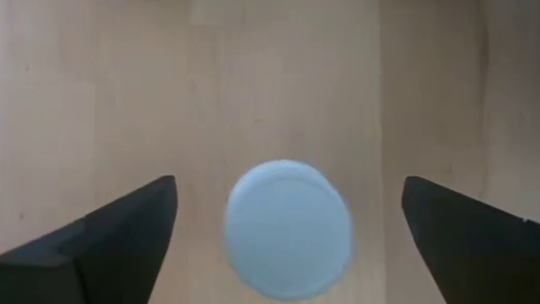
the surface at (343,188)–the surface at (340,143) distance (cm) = 2.1
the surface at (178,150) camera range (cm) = 15.5
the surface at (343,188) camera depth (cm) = 15.6
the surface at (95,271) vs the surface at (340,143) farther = surface at (340,143)
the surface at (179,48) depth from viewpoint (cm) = 15.6
